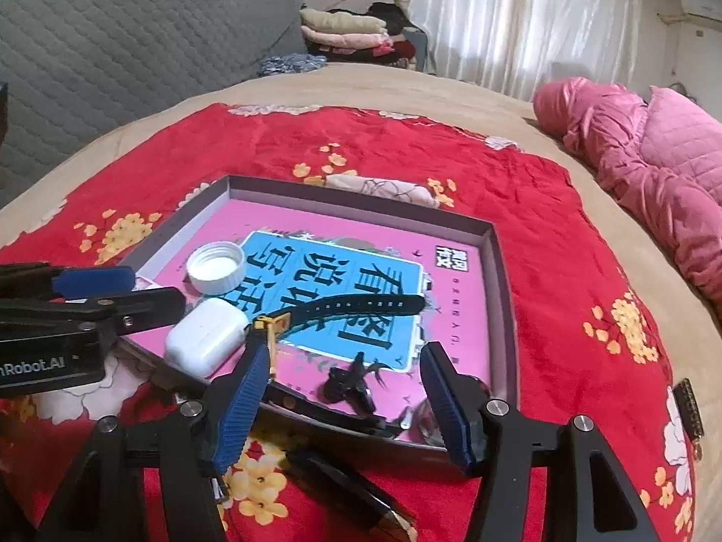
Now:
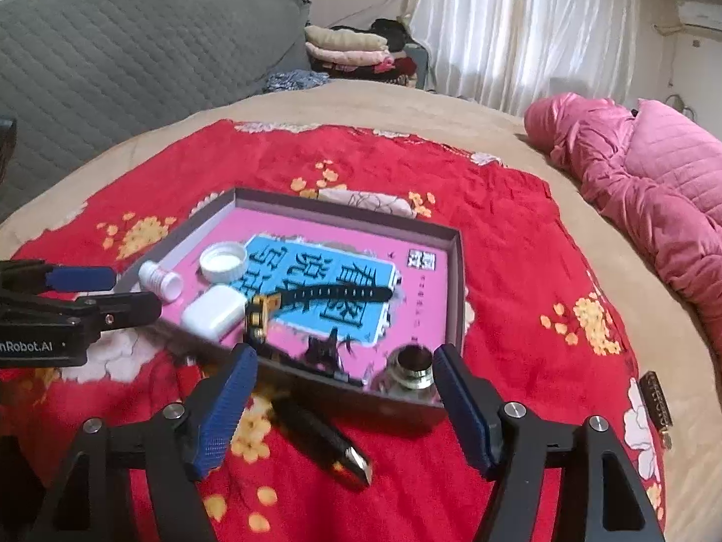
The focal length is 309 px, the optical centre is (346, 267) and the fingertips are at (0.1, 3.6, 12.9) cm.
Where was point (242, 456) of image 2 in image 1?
[254, 518]
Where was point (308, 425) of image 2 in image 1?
[333, 479]
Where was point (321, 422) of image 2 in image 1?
[349, 475]
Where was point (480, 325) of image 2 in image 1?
[523, 336]
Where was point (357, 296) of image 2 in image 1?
[383, 308]
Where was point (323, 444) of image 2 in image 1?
[353, 501]
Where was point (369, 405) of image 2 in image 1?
[409, 451]
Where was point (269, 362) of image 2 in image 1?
[278, 405]
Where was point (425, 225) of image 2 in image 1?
[451, 217]
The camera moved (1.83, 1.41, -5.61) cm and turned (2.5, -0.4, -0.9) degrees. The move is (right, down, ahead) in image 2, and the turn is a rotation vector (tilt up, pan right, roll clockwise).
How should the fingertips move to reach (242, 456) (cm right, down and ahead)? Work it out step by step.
In image 1: (254, 518)
Lens distortion: too large to triangulate
Depth by eye ≈ 17.2 cm
Right of the camera ≈ -7.1 cm
Down from the camera ≈ 12.8 cm
From the fingertips = (right, down, depth) - fingertips = (-7.1, 12.8, 17.2) - (0.1, 3.6, 12.9) = (-7.2, 9.2, 4.3) cm
If I closed now, would that point be between the fingertips? no
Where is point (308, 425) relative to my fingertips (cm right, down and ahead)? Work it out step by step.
In image 1: (333, 479)
Lens distortion: too large to triangulate
Depth by eye ≈ 18.2 cm
Right of the camera ≈ -2.5 cm
Down from the camera ≈ 10.3 cm
From the fingertips = (right, down, depth) - fingertips = (-2.5, 10.3, 18.2) - (0.1, 3.6, 12.9) = (-2.6, 6.7, 5.3) cm
If I closed now, would that point be between the fingertips? no
